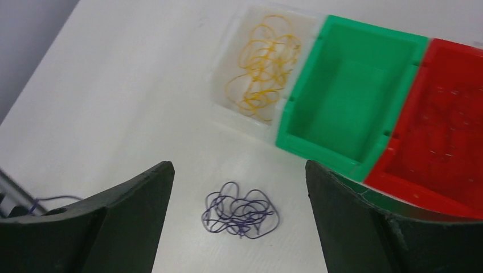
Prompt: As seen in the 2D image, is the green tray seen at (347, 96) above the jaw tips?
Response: Yes.

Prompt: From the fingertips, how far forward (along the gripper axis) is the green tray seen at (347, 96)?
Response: Something like 19.4 cm.

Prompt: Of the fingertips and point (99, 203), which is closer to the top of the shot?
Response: The fingertips are closer to the top edge than point (99, 203).

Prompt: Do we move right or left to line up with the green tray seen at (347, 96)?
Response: Right for the green tray seen at (347, 96).

